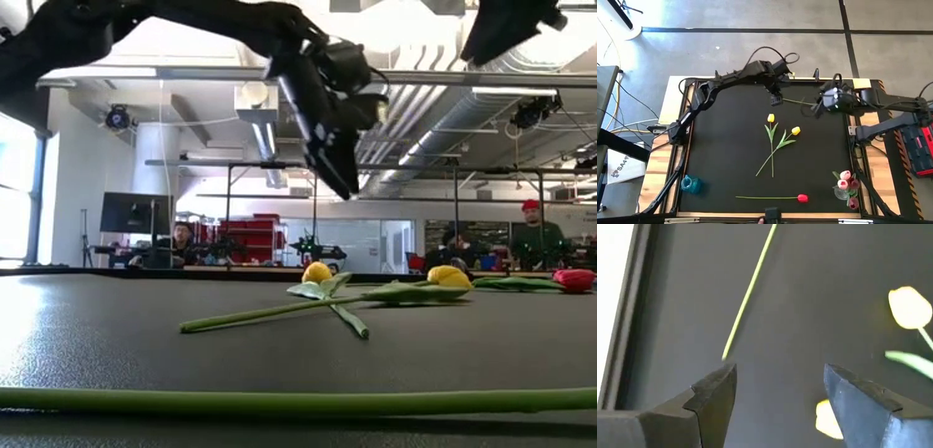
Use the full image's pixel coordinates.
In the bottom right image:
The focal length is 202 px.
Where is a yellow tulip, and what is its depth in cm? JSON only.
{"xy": [909, 307], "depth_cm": 21.7}
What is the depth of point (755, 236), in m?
0.241
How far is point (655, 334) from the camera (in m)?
0.231
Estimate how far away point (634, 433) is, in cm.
3.7
